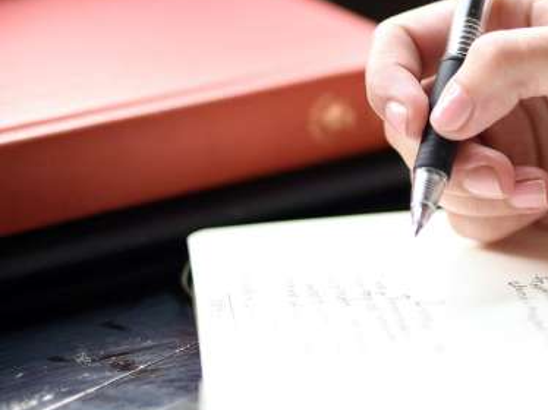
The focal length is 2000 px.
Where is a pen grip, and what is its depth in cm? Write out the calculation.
Pixel: (431, 139)
Endpoints: (432, 167), (447, 57)
Span in the image = √((447 - 432)² + (167 - 57)²) = 111 px
Physical span ≈ 3.3 cm
Distance = focal length · physical span / span in the image = 2000 · 3.3 / 111 = 59.5 cm
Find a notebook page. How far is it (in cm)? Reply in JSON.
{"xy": [541, 284], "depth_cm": 59.6}
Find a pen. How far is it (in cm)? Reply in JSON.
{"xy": [472, 5], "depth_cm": 62.7}
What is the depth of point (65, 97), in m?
0.658
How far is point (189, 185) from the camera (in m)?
0.649
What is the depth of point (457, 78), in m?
0.589
